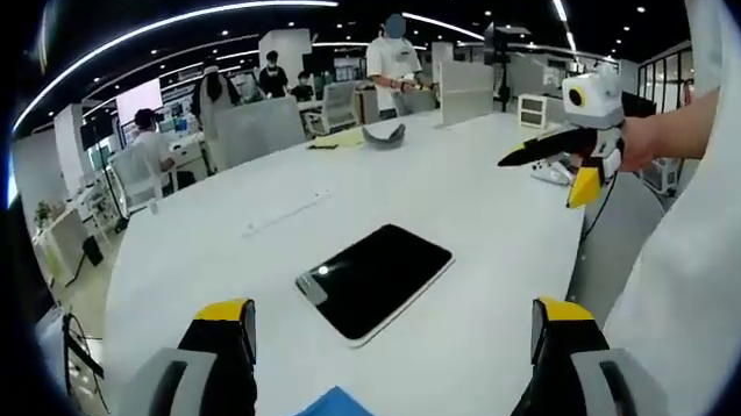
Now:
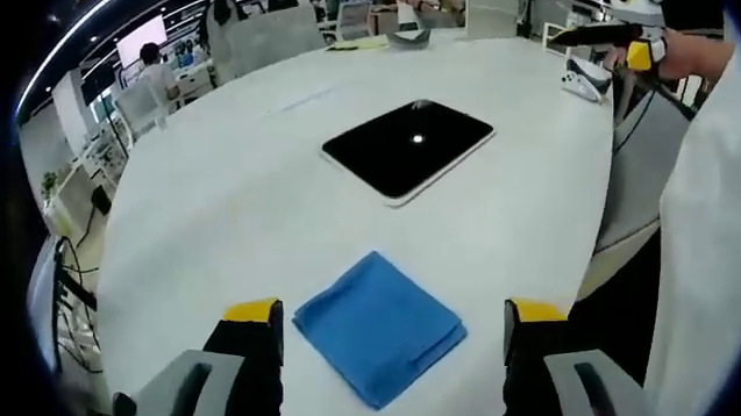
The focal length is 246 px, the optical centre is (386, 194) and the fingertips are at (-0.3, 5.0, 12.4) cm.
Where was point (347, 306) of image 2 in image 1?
out of view
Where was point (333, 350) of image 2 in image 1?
out of view
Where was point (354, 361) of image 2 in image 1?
out of view
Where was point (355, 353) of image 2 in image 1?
out of view
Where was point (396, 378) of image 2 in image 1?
out of view
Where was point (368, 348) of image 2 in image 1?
out of view
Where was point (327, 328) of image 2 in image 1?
out of view
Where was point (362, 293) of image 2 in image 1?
out of view
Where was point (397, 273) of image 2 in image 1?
[353, 403]
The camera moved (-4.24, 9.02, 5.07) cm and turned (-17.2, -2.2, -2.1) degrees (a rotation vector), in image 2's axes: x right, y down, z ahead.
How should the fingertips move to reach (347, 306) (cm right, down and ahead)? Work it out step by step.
In image 1: out of view, so can't triangulate
Estimated depth ≈ 17.5 cm
Right of the camera ≈ -3.1 cm
Down from the camera ≈ 8.7 cm
From the fingertips = (right, down, depth) - fingertips = (-3.1, 8.7, 17.5) - (-0.3, 5.0, 12.4) = (-2.8, 3.7, 5.1) cm
Is that point where the fingertips would close? no
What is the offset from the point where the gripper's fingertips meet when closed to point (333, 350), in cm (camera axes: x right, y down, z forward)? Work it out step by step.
In image 1: out of view, so can't triangulate
Estimated depth ≈ 15.2 cm
Right of the camera ≈ -3.9 cm
Down from the camera ≈ 11.5 cm
From the fingertips = (right, down, depth) - fingertips = (-3.9, 11.5, 15.2) - (-0.3, 5.0, 12.4) = (-3.6, 6.5, 2.8) cm
Is that point where the fingertips would close? no
